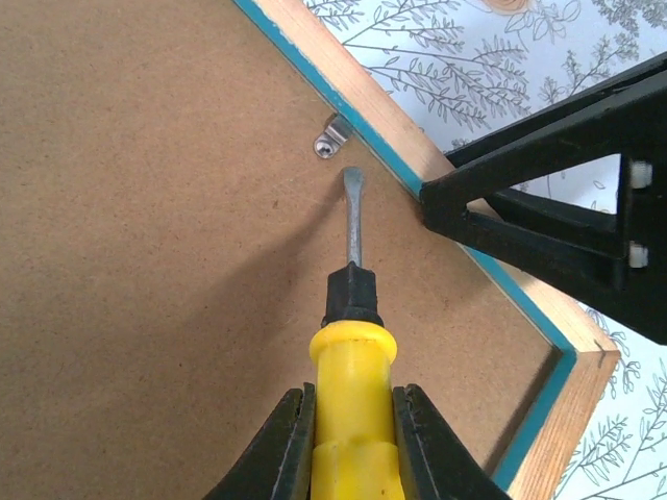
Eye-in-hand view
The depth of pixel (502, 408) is 15 centimeters.
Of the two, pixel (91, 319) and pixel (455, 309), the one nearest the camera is pixel (91, 319).
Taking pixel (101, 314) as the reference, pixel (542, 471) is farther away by 3 centimeters.
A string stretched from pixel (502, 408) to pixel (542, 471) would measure 2 centimeters.
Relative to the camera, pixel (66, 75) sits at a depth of 13 centimeters.
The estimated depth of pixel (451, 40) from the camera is 20 centimeters.
